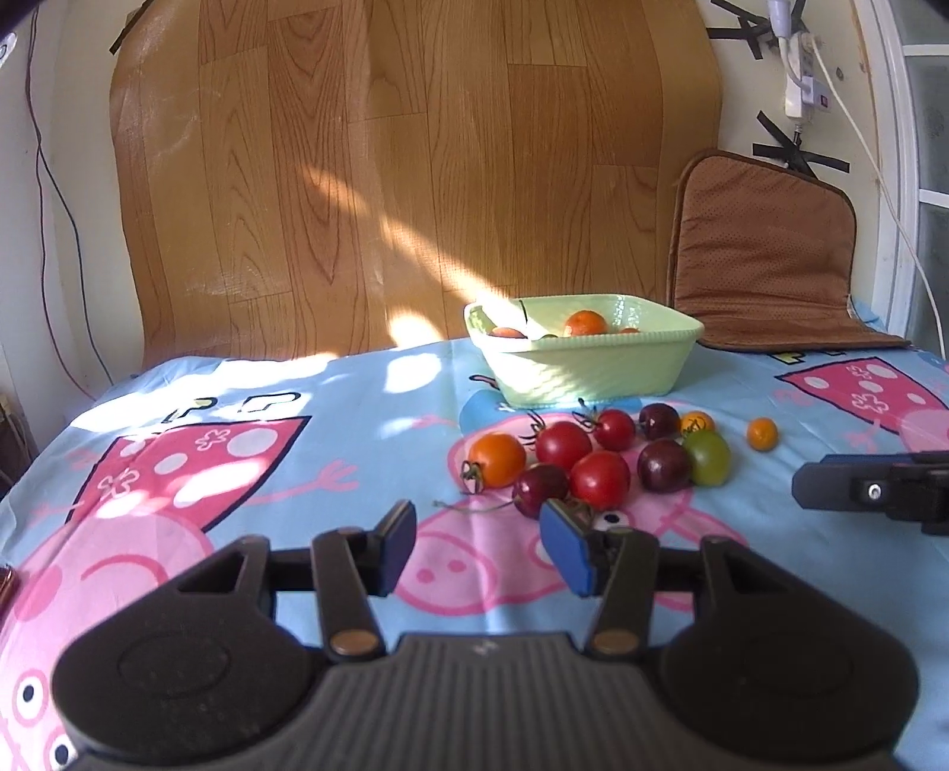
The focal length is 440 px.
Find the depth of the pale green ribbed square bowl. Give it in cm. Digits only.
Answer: 28.3
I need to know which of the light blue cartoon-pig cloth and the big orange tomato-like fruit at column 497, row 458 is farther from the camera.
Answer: light blue cartoon-pig cloth
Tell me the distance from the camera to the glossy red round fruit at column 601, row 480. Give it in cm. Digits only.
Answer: 19.7
